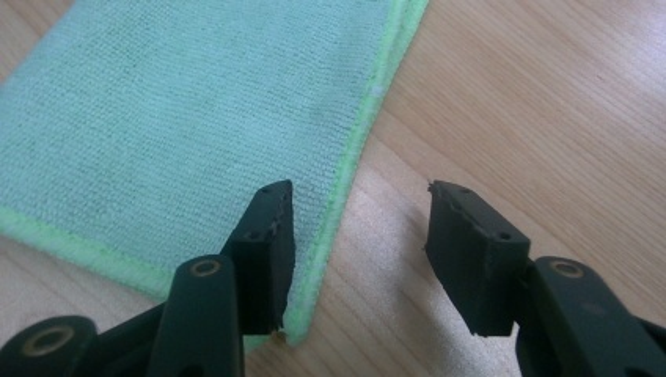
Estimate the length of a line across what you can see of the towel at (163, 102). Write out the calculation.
Real span: about 12.1 cm
Opposite edges: (31, 54), (354, 172)
Span in the image = sqrt((354 - 31)^2 + (172 - 54)^2) = 344 px
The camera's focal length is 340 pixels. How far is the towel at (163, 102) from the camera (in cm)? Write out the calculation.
Depth = focal length * real span / span in the image = 340 * 12.1 / 344 = 12.0 cm
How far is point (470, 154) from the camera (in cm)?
12.4
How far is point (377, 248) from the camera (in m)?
0.112
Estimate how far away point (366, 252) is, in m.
0.112
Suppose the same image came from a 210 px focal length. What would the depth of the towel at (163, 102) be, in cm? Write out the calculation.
Depth = focal length * real span / span in the image = 210 * 12.1 / 344 = 7.4 cm
